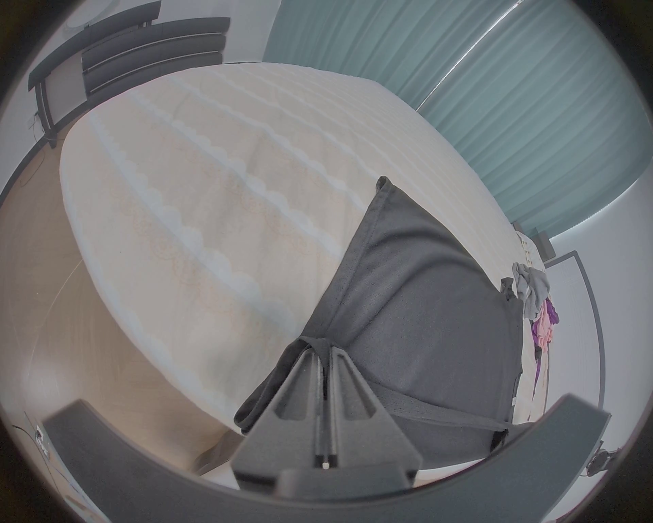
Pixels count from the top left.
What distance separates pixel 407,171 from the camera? Around 30.0 centimeters
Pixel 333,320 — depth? Around 13.4 centimeters
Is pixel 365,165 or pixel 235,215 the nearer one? Pixel 235,215
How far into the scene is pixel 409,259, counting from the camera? Around 19.5 centimeters
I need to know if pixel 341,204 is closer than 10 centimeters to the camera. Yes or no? No
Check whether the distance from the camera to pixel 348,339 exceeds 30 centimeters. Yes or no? No
